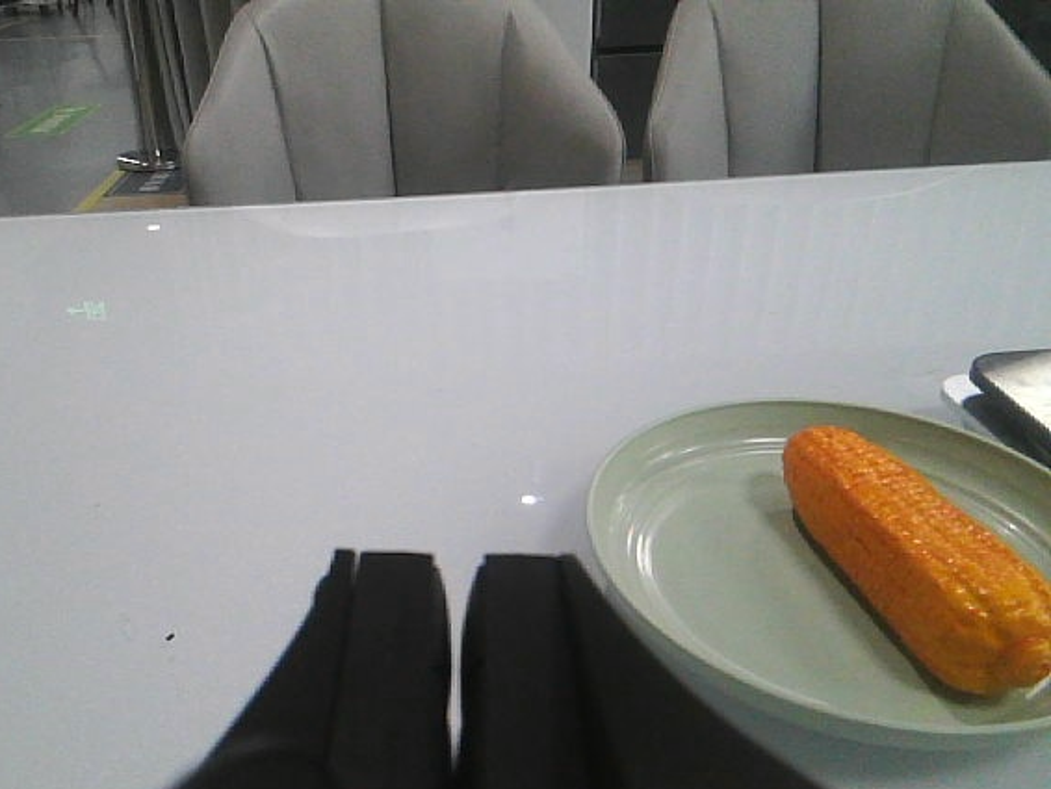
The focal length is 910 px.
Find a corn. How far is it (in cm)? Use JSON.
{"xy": [966, 604], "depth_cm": 28.9}
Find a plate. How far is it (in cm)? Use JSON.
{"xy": [719, 583], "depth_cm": 35.1}
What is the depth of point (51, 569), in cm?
38.7
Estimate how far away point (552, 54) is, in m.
1.045
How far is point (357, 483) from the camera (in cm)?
43.5
